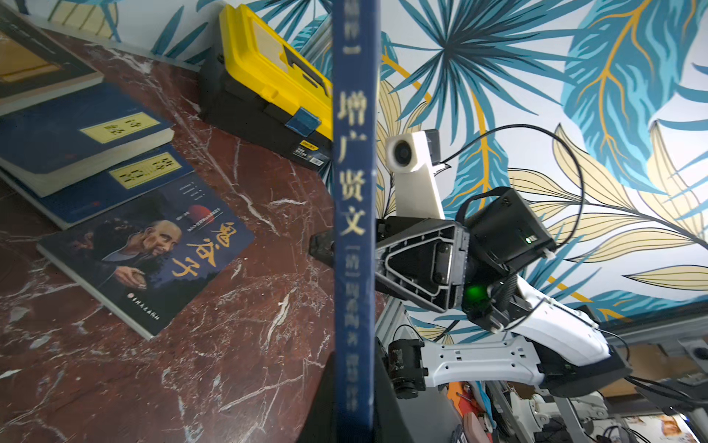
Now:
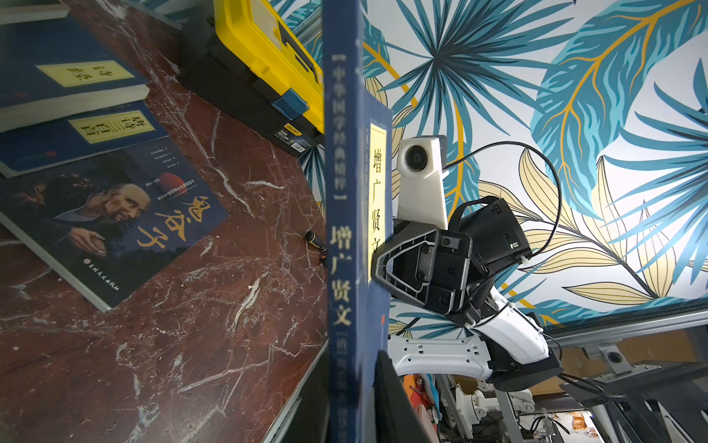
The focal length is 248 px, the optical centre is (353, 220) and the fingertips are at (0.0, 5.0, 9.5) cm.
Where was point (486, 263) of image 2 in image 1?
[505, 260]
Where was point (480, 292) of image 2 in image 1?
[502, 293]
